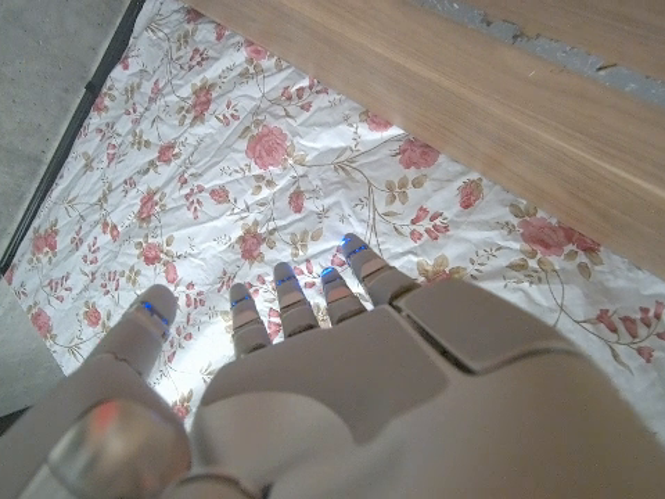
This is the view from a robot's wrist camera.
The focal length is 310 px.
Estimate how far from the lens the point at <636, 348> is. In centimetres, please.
Depth: 43.8 centimetres.
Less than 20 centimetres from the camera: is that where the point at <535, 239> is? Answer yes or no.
no
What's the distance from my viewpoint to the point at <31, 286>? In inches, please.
The depth is 29.0 inches.
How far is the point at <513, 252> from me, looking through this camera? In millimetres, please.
I'd say 466 millimetres.
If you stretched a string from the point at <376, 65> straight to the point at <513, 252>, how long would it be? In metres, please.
0.298 metres or so.
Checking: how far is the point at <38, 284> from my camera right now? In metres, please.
About 0.728 metres.
